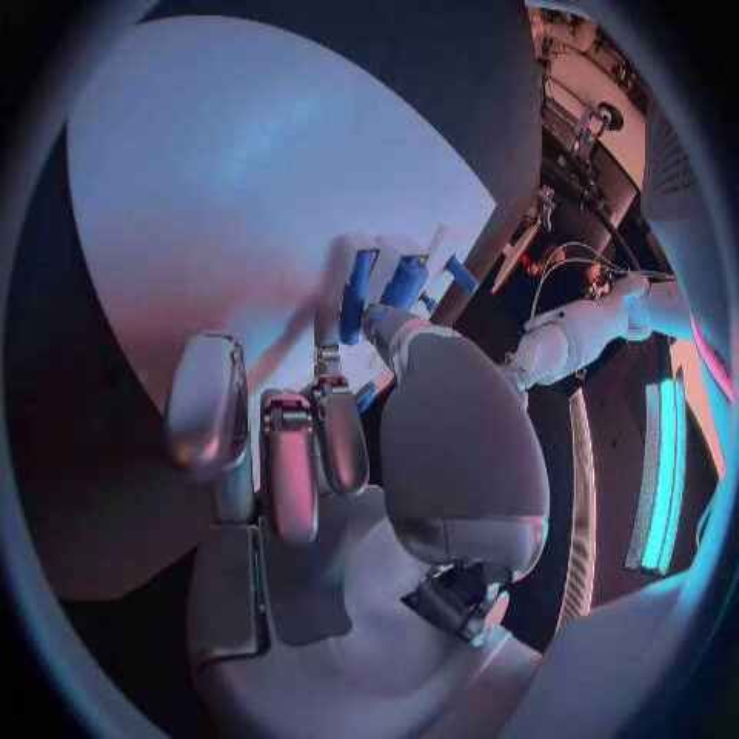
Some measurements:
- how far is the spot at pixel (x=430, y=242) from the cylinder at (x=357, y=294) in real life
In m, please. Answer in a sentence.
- I get 0.105 m.
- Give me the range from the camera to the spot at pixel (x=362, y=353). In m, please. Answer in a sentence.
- The camera is 0.239 m from the spot at pixel (x=362, y=353).
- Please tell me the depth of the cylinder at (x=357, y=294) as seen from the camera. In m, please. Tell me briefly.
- Looks like 0.120 m.
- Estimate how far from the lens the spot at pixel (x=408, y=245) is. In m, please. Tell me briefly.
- Somewhere near 0.136 m.
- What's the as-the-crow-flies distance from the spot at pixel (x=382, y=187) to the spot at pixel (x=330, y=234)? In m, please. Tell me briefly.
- roughly 0.038 m
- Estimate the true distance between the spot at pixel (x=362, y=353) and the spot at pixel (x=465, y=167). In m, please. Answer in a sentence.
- My estimate is 0.185 m.
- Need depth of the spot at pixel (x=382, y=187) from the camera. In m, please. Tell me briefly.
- 0.099 m.
